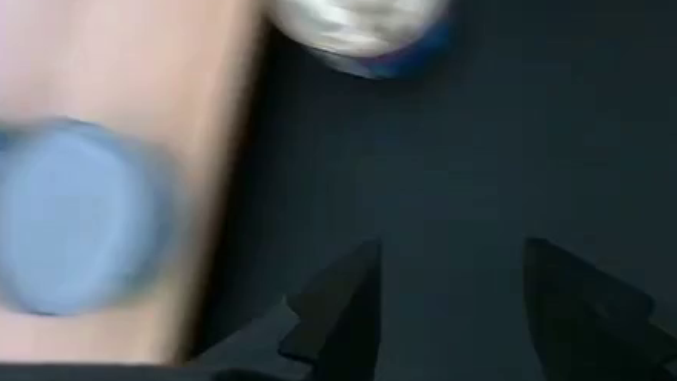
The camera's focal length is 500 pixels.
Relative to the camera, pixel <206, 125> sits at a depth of 0.253 metres.
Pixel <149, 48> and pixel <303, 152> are 0.095 metres apart.
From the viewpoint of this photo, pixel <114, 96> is 0.273 metres away.
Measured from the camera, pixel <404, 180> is 0.264 metres away.
